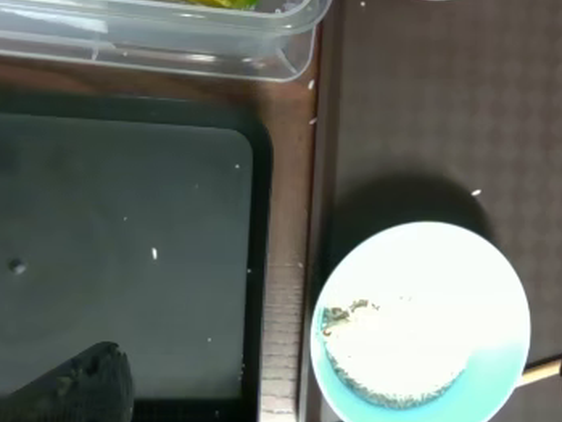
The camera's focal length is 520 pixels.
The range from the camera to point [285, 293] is 31.3 cm.
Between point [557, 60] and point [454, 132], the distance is 8.6 cm.
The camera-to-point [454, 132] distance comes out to 31.4 cm.
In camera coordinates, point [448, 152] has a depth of 31.4 cm.
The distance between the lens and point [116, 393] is 10.2 cm.
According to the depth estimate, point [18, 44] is 29.4 cm from the camera.
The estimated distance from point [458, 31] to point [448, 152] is 7.6 cm.
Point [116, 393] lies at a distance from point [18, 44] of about 25.4 cm.
